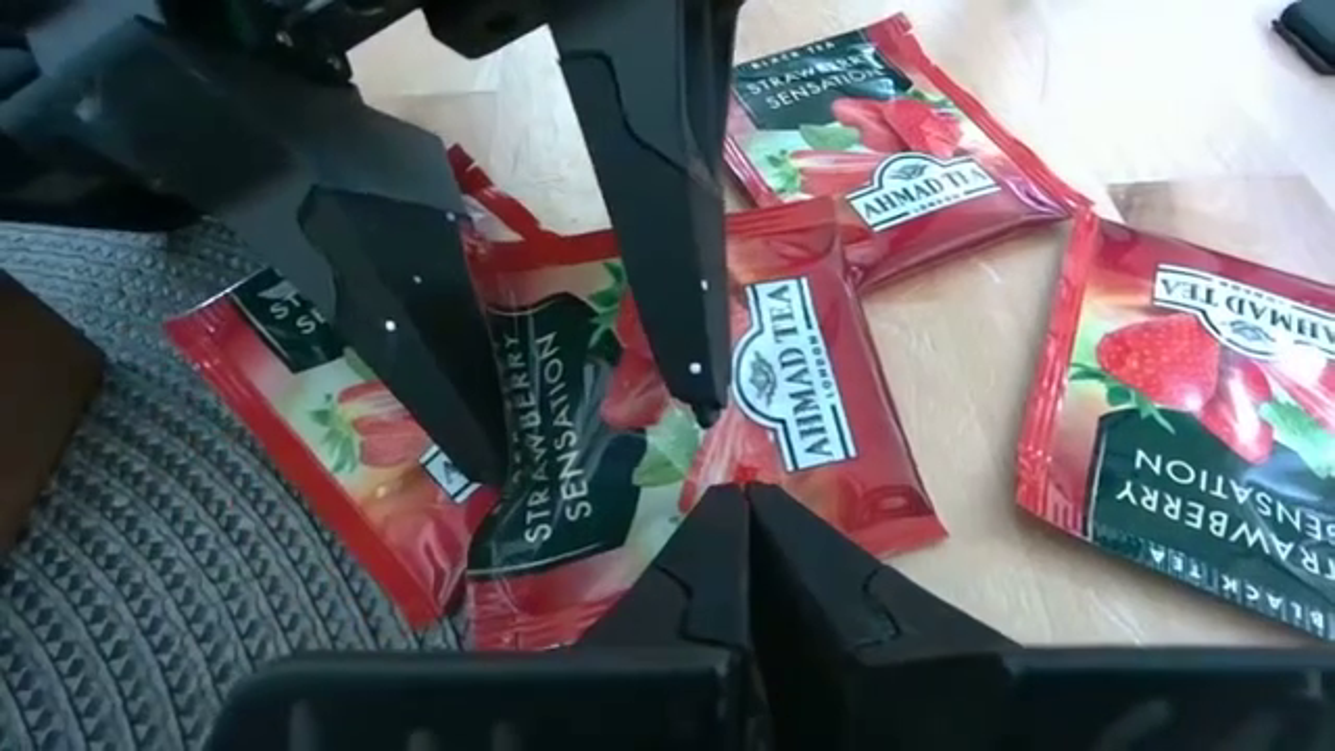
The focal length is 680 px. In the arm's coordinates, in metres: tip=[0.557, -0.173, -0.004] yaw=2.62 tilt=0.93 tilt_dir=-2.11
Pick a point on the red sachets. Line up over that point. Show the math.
Red sachets: at (683, 420)
Spot straight below the gripper: (735, 500)
Gap right in the image ≈ -0.009 m
Gap up in the image ≈ 0.010 m
Image right, in the arm's axes = (cos(yaw), sin(yaw)) = (cos(2.62), sin(2.62)) = (-0.867, 0.498)
Image up, in the arm's axes = (-sin(yaw), cos(yaw)) = (-0.498, -0.867)
Move = gap right × image right + gap up × image up = -0.009 × (-0.867, 0.498) + 0.010 × (-0.498, -0.867) = (0.003, -0.013) m
Goal = tip + move = (0.557, -0.173) + (0.003, -0.013) = (0.560, -0.186) m
Distance to move = √(0.003² + (-0.013)²) = 0.013 m
Already lined up (within 0.02 m)? 0.013 < 0.02, so yes
